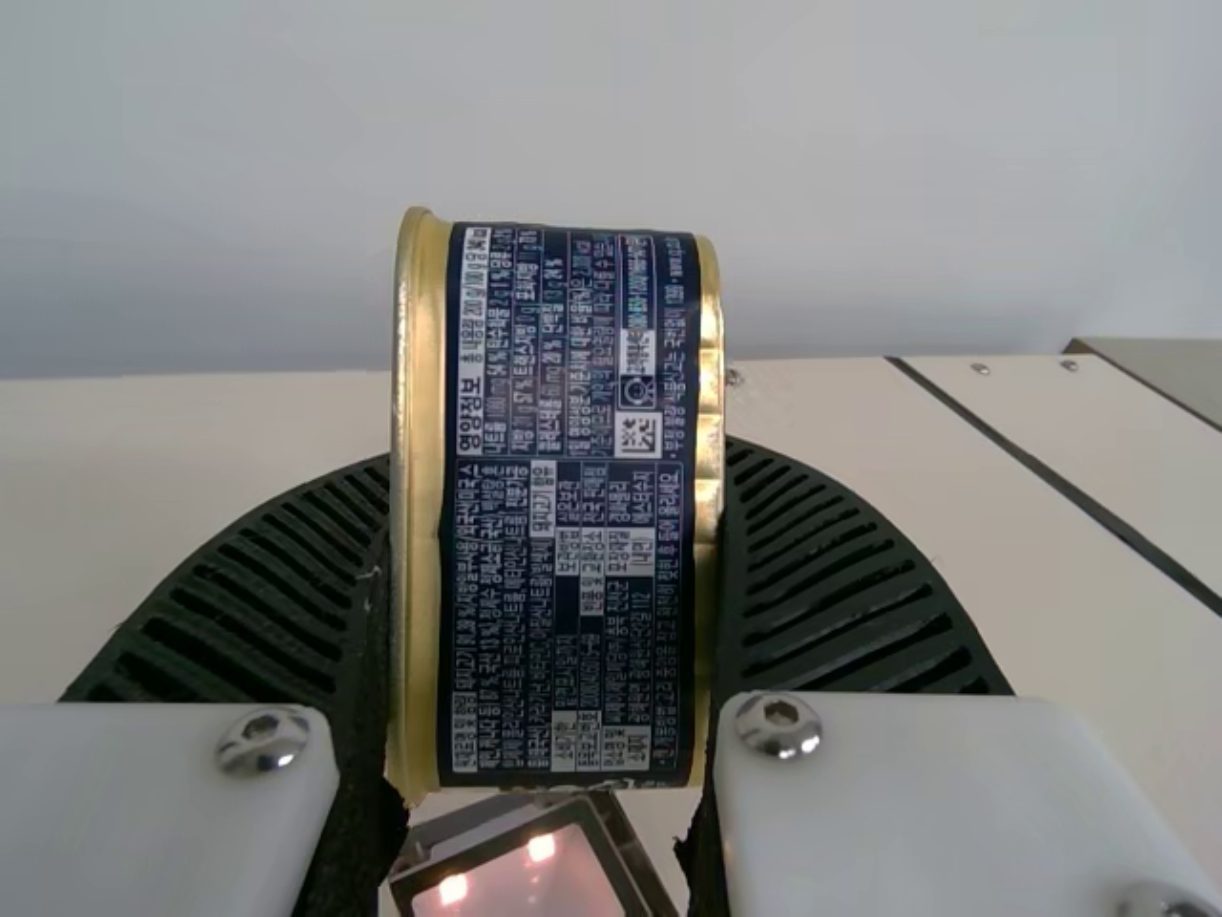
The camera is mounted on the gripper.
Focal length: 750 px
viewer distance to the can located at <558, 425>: 10 cm
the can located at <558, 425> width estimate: 5 cm
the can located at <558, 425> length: 8 cm
